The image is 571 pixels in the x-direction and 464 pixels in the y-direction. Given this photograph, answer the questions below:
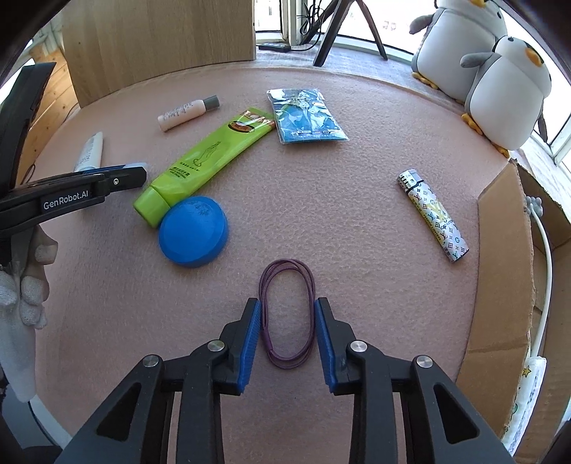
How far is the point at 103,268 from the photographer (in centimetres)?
13.8

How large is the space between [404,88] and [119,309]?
0.429m

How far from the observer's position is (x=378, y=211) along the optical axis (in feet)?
0.496

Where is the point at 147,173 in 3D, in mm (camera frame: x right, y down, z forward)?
(-134, -72, 174)

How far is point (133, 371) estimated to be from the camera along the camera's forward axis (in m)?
0.055

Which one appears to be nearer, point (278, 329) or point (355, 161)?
point (278, 329)

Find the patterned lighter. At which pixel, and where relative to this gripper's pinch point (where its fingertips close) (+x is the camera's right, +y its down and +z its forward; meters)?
[434, 216], offset (0.110, -0.061, 0.009)

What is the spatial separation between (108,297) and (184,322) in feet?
0.252

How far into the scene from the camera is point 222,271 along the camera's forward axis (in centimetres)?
13.7

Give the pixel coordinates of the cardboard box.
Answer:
[503,271]

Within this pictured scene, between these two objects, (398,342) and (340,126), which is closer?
(398,342)

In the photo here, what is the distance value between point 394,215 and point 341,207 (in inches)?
1.62

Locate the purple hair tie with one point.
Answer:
(287,314)

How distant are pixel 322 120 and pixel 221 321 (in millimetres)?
191

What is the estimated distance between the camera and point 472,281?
127 millimetres

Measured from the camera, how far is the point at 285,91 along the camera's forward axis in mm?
207

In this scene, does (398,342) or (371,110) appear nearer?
(398,342)

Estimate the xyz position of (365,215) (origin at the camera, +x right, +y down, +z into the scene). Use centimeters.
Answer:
(5.6, -2.4, 15.0)

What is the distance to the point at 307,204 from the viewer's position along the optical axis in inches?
6.06

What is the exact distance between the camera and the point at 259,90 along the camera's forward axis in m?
0.221
